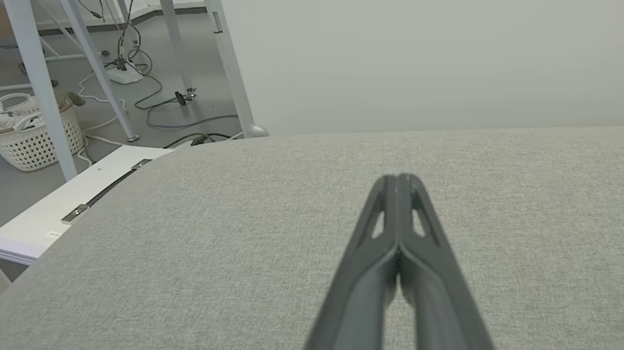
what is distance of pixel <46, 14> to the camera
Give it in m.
2.822 m

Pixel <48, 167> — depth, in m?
1.396 m

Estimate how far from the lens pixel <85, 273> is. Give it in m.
0.350 m

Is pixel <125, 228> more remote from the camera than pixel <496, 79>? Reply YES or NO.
NO

